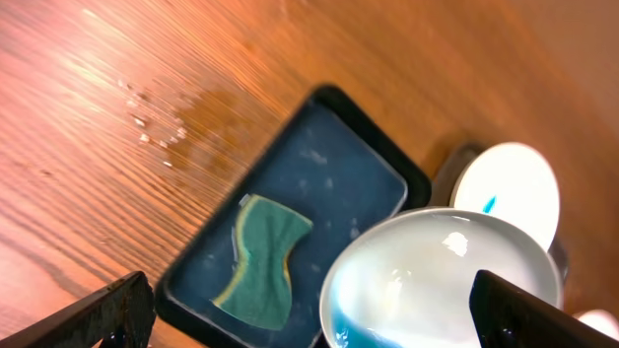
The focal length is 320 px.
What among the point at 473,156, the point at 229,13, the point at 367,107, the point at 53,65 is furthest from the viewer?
the point at 473,156

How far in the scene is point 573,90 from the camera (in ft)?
1.767

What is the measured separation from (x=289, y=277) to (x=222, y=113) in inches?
7.27

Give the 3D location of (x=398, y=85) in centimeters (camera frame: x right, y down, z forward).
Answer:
(11.4, -11.3, 40.8)

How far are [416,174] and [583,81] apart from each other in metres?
0.403

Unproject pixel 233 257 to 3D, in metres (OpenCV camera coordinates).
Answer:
(-0.076, 0.084, 0.321)

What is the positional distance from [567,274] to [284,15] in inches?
22.90

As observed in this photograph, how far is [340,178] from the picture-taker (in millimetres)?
368

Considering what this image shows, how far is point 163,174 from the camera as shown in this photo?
303 mm

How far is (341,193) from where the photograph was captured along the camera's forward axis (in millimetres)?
368

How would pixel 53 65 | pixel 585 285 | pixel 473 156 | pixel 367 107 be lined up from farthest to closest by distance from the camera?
pixel 585 285
pixel 473 156
pixel 367 107
pixel 53 65

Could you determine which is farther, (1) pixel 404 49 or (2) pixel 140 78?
(1) pixel 404 49

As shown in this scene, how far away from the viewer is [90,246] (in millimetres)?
279

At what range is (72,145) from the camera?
0.912ft

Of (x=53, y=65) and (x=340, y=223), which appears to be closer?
(x=53, y=65)

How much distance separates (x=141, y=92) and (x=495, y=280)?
31.7 cm

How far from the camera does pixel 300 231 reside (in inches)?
13.71

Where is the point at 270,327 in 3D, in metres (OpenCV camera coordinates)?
(-0.040, 0.160, 0.330)

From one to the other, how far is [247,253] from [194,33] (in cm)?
22.9

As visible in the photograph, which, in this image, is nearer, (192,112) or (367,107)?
(192,112)

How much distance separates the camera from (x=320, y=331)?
35.1cm

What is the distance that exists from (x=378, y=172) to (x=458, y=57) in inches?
8.46

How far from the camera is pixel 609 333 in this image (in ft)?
1.727
